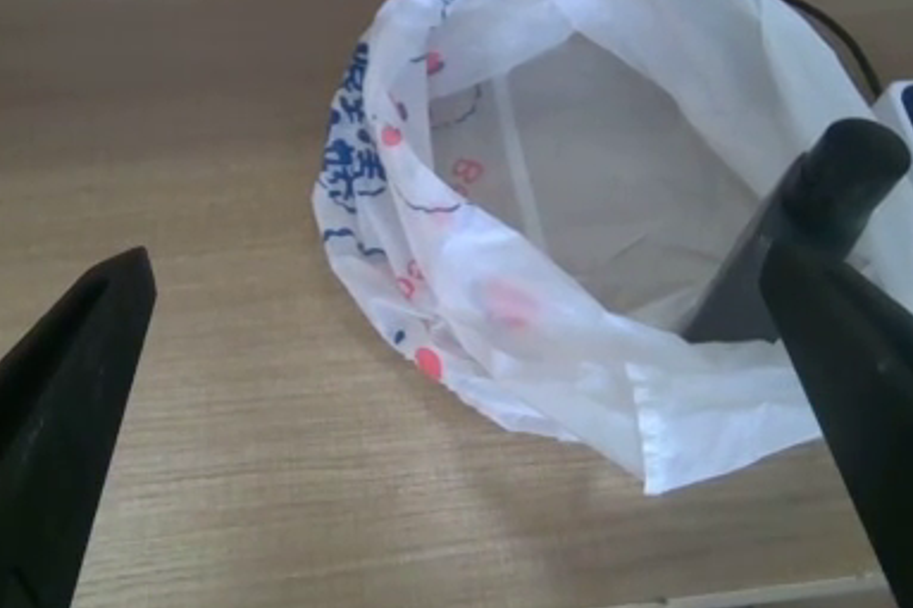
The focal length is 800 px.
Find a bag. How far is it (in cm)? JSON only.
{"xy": [589, 89], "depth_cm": 45.9}
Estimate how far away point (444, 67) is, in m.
0.449
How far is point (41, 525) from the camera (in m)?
0.088
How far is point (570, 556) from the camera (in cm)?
32.4
